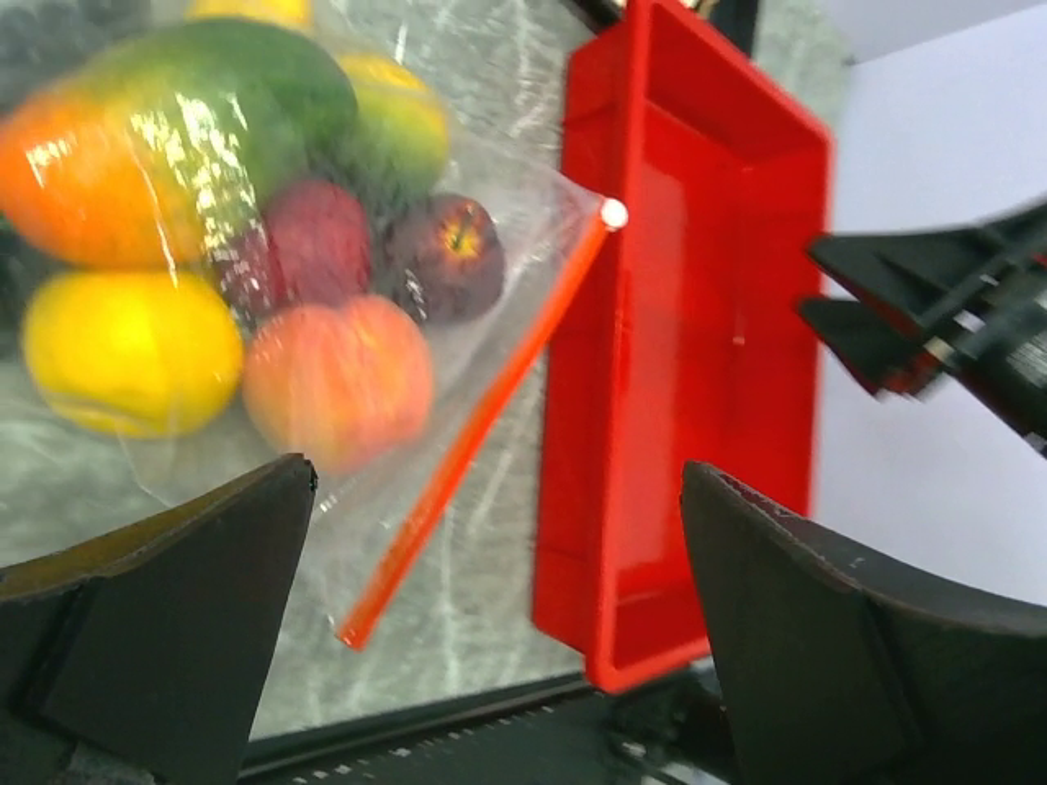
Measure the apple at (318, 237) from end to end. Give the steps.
Actual size ≈ 4.5 cm
Edge pixels: (311, 181), (327, 302)
Size in the image = √((327 − 311)² + (302 − 181)²) = 122 px
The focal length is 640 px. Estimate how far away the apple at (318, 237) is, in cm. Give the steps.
Distance = focal length × actual size / size in the image = 640 × 4.5 / 122 = 23.6 cm
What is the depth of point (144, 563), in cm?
8.4
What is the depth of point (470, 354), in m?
0.30
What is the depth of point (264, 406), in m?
0.25
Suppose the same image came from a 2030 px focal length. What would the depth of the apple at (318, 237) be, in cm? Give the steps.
Distance = focal length × actual size / size in the image = 2030 × 4.5 / 122 = 74.9 cm
